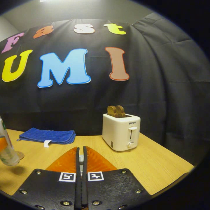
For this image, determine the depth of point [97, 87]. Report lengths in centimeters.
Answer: 57.0 cm.
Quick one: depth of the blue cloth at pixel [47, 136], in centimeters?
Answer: 43.6 cm.
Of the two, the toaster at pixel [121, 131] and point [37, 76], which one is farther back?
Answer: Point [37, 76].
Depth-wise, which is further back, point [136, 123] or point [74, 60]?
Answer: Point [74, 60].
